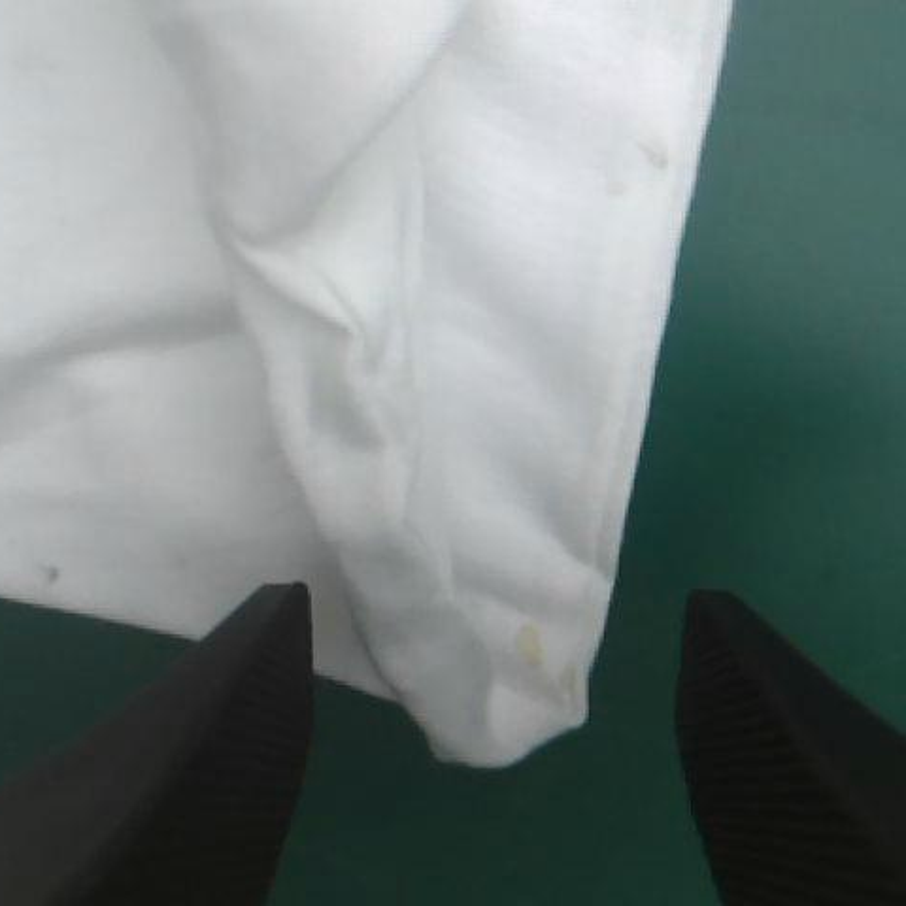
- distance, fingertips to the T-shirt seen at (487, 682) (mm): 18
